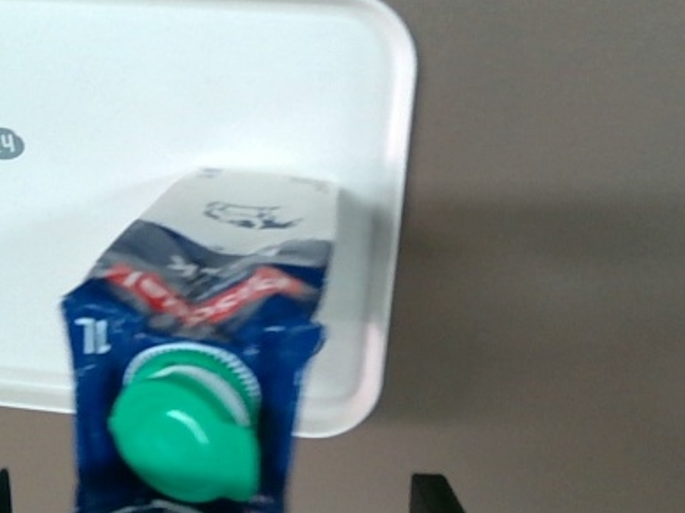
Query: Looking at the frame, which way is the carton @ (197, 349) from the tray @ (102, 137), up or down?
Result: down
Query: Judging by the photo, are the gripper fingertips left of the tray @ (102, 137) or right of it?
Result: right
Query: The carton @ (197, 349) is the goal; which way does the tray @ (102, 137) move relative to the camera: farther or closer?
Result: closer
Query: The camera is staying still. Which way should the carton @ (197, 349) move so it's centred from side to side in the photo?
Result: right
